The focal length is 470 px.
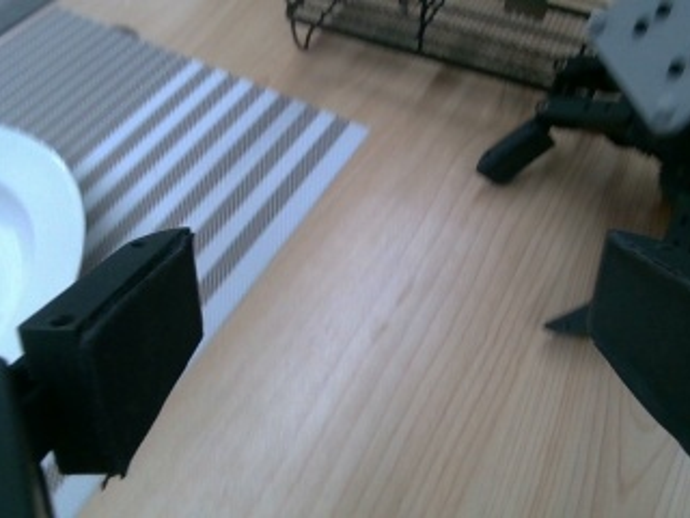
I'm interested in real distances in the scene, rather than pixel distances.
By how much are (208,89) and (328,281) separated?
175mm

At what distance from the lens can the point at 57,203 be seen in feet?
0.801

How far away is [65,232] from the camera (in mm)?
232

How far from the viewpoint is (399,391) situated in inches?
8.52

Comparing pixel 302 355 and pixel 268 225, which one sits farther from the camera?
pixel 268 225

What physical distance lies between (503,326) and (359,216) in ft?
0.324

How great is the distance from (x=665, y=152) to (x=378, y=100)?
17.6 centimetres

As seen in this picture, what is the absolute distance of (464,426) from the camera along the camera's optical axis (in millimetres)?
206

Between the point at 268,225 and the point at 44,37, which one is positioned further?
the point at 44,37

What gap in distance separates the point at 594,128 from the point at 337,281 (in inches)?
5.84

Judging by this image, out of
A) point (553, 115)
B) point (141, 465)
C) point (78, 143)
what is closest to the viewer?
point (141, 465)

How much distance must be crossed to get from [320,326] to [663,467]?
163 mm

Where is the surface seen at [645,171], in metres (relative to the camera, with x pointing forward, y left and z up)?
(0.266, -0.177, 0.051)

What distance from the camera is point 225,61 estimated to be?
0.343 meters

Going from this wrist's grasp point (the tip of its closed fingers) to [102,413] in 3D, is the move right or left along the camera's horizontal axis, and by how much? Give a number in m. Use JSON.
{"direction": "left", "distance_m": 0.050}

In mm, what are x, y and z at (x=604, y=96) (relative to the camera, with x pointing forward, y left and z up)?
(235, -135, 84)

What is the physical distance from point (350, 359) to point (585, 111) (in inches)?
6.56

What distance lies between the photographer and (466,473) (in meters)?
0.196

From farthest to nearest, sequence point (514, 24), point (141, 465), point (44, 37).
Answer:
point (44, 37) > point (514, 24) > point (141, 465)

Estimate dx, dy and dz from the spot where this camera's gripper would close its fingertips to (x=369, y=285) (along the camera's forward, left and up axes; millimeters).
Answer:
(133, 2, -12)

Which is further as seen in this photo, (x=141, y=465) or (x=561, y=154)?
(x=561, y=154)

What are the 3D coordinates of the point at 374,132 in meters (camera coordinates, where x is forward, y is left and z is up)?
(0.298, -0.019, 0.080)

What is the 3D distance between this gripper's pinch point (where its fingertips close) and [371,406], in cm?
12.2

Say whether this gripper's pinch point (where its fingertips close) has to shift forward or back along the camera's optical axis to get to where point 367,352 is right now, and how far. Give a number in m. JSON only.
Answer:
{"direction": "forward", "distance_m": 0.116}

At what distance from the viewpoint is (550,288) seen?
9.35 inches

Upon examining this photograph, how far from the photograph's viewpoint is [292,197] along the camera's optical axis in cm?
27.6

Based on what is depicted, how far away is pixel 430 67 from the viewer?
0.323 meters
